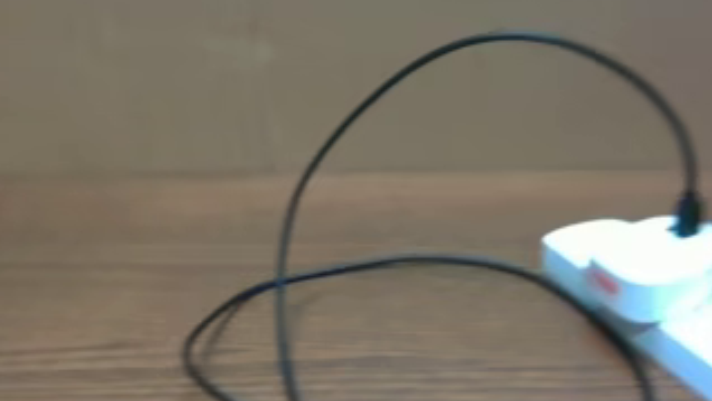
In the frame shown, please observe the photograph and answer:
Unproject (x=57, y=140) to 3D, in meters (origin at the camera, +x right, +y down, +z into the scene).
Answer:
(-0.288, -0.058, 0.671)

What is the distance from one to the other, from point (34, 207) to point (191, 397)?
0.33 metres

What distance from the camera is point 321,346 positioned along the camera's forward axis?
421 millimetres

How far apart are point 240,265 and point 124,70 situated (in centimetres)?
24.1

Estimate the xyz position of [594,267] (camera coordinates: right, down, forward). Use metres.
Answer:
(0.122, 0.035, 0.396)

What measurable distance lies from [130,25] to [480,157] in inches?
12.63

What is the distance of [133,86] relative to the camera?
2.099ft

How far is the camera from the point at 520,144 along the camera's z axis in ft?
2.03

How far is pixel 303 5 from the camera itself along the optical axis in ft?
1.95

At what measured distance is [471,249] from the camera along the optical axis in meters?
0.51

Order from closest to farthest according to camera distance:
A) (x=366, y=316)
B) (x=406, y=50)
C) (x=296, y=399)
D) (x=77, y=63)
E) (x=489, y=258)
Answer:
(x=296, y=399) < (x=366, y=316) < (x=489, y=258) < (x=406, y=50) < (x=77, y=63)

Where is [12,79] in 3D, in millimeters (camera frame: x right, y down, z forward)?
(-324, -114, 652)

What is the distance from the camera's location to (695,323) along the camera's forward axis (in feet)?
1.25

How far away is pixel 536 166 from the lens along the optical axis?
62.4cm

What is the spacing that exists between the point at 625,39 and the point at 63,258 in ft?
1.50

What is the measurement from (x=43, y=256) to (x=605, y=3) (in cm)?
46.6

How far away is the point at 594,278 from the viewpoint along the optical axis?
1.312 ft

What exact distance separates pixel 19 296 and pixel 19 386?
0.10 m

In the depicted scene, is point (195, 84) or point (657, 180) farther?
point (195, 84)

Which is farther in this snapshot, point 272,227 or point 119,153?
point 119,153

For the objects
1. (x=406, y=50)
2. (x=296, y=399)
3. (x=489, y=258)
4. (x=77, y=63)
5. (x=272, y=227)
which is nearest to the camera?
(x=296, y=399)

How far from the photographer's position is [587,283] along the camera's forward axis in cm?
41.3
